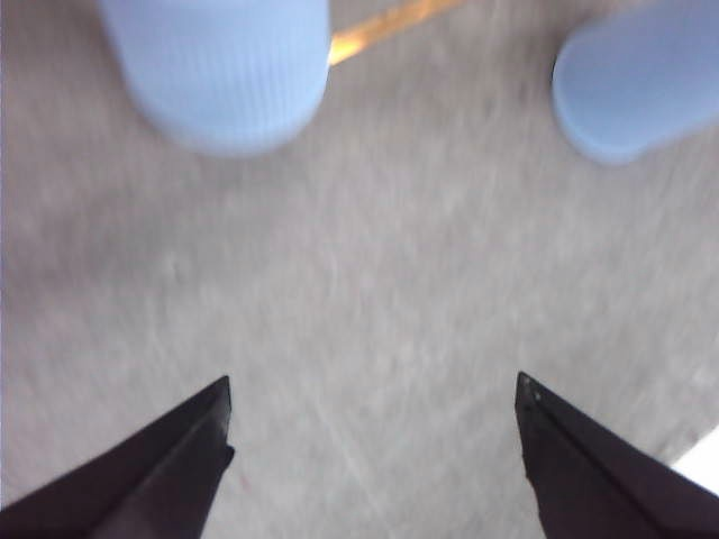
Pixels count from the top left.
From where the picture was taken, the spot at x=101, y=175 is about 9.5 inches away.
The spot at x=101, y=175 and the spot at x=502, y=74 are 8.7 inches apart.
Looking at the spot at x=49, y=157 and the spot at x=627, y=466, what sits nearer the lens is the spot at x=627, y=466.
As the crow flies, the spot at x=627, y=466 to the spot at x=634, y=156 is 11.2 inches.
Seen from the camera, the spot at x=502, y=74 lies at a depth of 11.7 inches.
